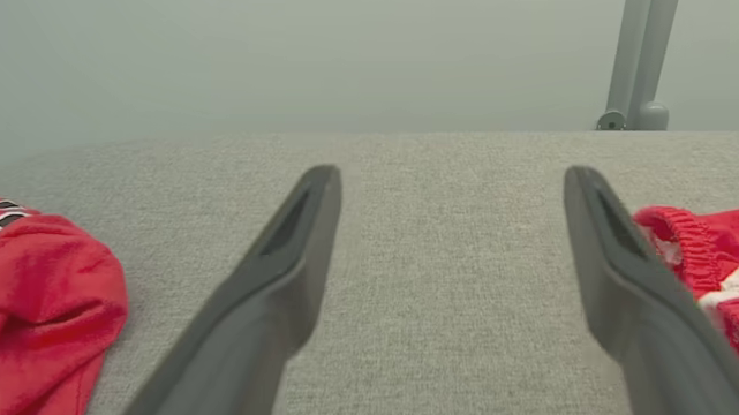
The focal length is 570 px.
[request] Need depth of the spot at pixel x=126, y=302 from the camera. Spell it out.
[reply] Twenty-five centimetres.
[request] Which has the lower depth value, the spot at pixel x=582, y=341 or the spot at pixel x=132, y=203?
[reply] The spot at pixel x=582, y=341.
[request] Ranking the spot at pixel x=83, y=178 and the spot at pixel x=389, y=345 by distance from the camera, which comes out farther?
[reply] The spot at pixel x=83, y=178.
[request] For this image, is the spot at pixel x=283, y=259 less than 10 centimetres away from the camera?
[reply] Yep.
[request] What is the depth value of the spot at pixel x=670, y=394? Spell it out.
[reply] Six centimetres.
